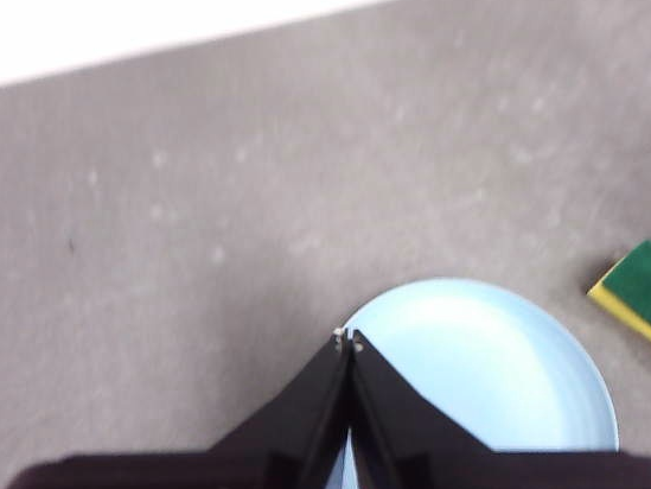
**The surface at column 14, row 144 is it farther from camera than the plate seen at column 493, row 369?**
yes

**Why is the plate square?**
It isn't square; it's round.

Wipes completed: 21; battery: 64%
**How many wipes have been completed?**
21 wipes have been completed.

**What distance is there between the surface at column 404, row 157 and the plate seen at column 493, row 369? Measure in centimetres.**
Straight line: 24.7 cm.

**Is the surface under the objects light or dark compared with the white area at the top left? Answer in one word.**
Darker

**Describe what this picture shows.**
A dark gripper is over a round, pale blue plate on a grey-brown surface, with part of a green and yellow sponge at the right edge.

